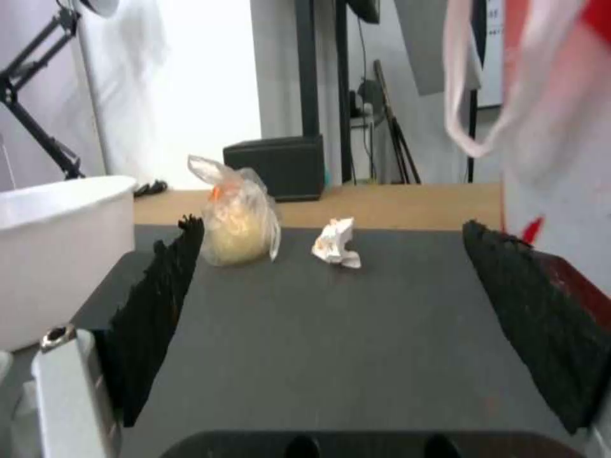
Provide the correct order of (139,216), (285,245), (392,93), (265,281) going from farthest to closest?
(392,93)
(139,216)
(285,245)
(265,281)

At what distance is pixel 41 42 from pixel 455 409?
0.987m

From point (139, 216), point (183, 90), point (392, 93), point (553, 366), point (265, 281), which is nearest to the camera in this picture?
point (553, 366)

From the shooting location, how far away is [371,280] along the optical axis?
0.354 m

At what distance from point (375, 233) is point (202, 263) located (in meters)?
0.248

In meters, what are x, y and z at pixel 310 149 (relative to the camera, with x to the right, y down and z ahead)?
(0.010, -0.118, 0.620)

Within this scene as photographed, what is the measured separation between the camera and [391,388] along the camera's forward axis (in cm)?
22.0

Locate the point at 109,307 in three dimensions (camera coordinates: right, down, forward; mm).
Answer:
(-49, 15, 77)

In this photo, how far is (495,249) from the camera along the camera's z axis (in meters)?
0.103

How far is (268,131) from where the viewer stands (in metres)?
0.842

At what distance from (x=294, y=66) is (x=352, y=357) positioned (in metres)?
0.840

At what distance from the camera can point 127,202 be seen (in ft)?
1.152

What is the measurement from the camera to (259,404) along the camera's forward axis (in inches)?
8.72

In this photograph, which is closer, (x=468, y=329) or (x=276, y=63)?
(x=468, y=329)

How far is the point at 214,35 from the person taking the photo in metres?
0.781

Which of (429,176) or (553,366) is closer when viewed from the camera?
(553,366)

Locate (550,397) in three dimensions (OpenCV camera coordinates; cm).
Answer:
(6.6, 3.4, 8.2)

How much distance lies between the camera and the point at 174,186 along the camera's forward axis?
0.920m

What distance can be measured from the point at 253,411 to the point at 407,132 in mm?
2738

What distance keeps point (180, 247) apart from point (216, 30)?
78.9cm

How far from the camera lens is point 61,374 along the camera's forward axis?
0.207ft

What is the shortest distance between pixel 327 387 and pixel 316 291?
0.120m

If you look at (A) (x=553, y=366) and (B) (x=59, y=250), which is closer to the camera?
(A) (x=553, y=366)
